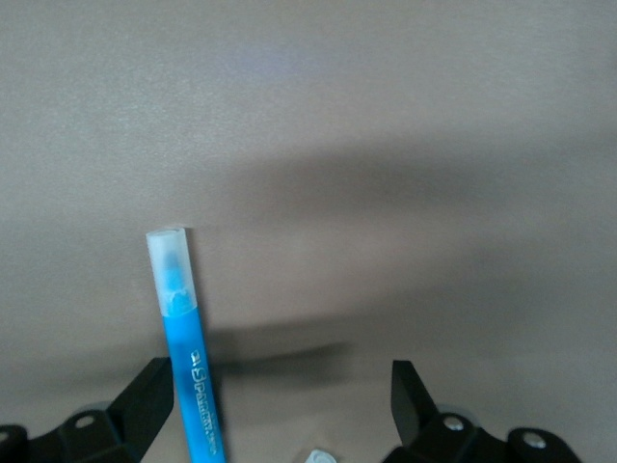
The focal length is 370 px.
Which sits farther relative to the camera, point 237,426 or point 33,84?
point 237,426

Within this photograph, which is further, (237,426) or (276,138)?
(237,426)

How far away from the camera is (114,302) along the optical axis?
0.550 ft

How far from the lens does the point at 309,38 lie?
0.474 feet

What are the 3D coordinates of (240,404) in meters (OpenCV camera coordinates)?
(-0.034, 0.084, 0.181)

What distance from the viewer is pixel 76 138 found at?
0.151 metres

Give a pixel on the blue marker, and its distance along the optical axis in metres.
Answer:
(186, 346), 0.162 metres

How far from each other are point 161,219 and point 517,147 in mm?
154

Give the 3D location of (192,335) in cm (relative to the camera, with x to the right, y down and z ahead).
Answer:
(-5.2, 4.4, 16.2)

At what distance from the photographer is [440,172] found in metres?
0.157

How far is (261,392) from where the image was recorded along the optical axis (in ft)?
0.589

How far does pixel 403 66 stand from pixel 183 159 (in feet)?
0.317

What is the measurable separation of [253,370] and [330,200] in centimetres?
8.9

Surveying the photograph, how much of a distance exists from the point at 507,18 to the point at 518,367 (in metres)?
0.155

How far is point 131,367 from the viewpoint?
17.5cm

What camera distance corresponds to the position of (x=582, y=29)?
146 mm

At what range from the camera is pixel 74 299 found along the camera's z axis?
0.167 meters
